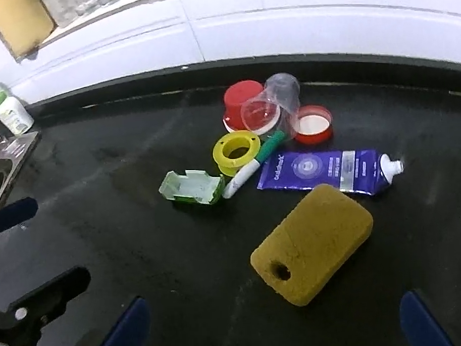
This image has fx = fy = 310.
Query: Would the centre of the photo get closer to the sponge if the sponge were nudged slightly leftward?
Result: Yes.
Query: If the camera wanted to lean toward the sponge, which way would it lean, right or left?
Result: Right.
